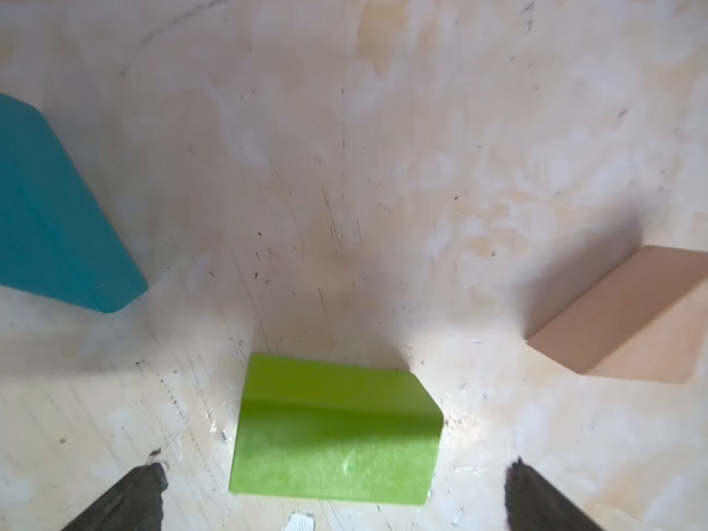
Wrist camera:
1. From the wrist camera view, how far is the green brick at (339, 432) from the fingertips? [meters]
Approximately 0.016 meters.
